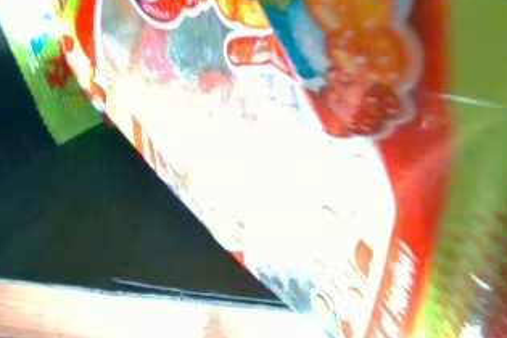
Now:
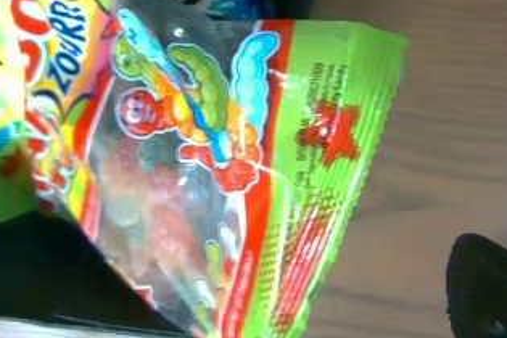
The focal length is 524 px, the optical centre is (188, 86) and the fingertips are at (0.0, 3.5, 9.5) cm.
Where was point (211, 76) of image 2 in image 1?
out of view
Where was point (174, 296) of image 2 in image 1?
[277, 277]
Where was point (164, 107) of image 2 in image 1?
out of view
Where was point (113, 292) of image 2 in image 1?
[205, 243]
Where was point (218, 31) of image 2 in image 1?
out of view
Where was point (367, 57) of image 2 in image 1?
out of view
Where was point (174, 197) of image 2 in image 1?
[242, 131]
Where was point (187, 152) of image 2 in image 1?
[239, 51]
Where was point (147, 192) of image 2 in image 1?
[197, 121]
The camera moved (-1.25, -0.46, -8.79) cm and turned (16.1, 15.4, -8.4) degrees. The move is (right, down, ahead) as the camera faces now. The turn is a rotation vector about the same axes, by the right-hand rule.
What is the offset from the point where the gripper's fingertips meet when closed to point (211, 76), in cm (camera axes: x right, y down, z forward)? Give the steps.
Same point in image 1: out of view, so can't triangulate
Depth: about 14.6 cm
Right of the camera = (x - centre x) * depth / focal length = (211 - 188) * 14.6 / 524 = 0.6 cm
Down from the camera = (y - centre y) * depth / focal length = (76 - 86) * 14.6 / 524 = -0.3 cm
Offset = (right, down, depth) - fingertips = (0.6, -0.3, 14.6) - (0.0, 3.5, 9.5) = (0.6, -3.8, 5.1) cm
Between the fingers? no
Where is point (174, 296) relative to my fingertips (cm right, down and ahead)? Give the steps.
Same point in image 1: (277, 277)
Lens distortion: small
Without the rotation = (277, 277) rotated by (-16.1, -15.4, 8.4) degrees = (92, 470)
Disparity in y = 470 - 296 = 174 px
Pixels from centre = 470 - 86 = 384 px
Depth = (focal length * move down - pixels from centre * move ahead) / disparity = (524 * (-0.46) - 384 * (-8.79)) / 174 = (-241.04 - (-3375.36)) / 174 = 3134.32 / 174 = 18.0 cm
Right of the camera = (x - centre x) * depth / focal length = (174 - 188) * 18.0 / 524 = -0.5 cm
Down from the camera = (y - centre y) * depth / focal length = (296 - 86) * 18.0 / 524 = 7.2 cm
Offset = (right, down, depth) - fingertips = (-0.5, 7.2, 18.0) - (0.0, 3.5, 9.5) = (-0.5, 3.7, 8.5) cm
Between the fingers? no
